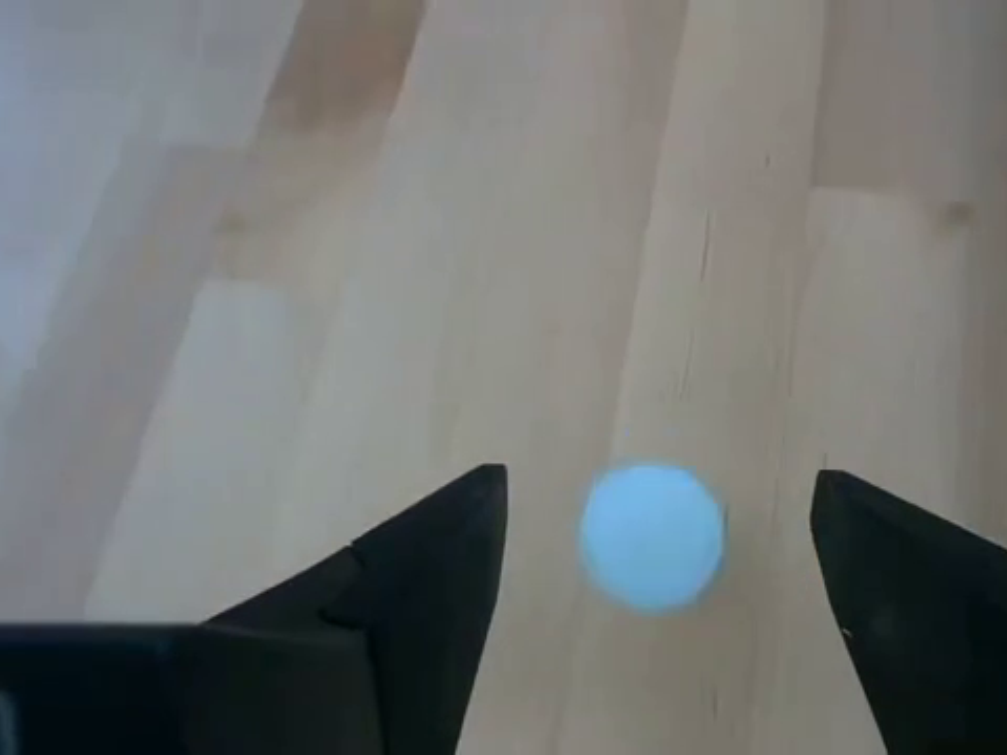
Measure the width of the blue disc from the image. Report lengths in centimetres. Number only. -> 2.6
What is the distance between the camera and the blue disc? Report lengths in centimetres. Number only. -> 12.1
